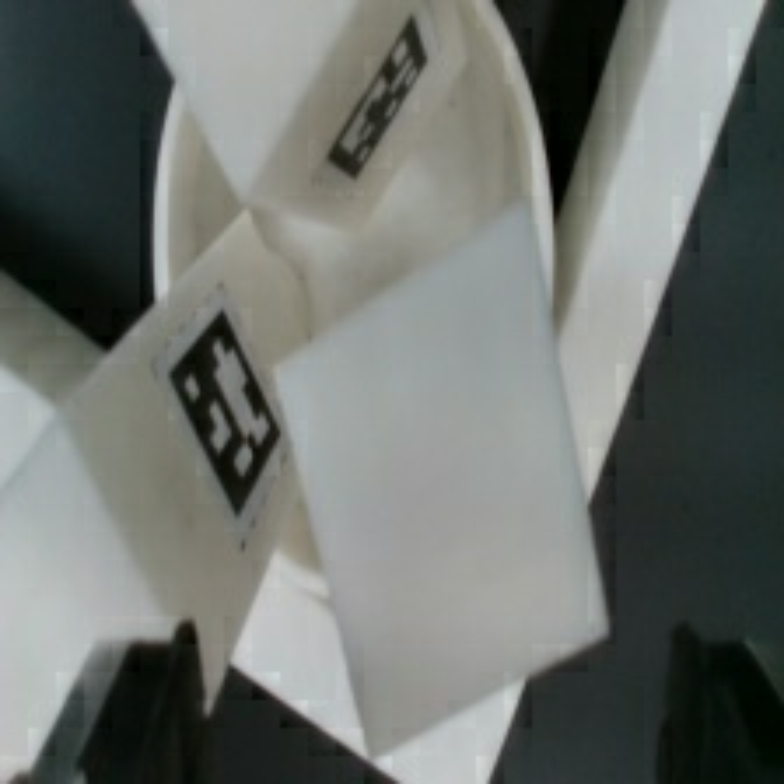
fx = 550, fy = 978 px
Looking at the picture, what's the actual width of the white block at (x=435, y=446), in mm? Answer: about 34 mm
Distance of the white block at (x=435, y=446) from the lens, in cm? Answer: about 7.1 cm
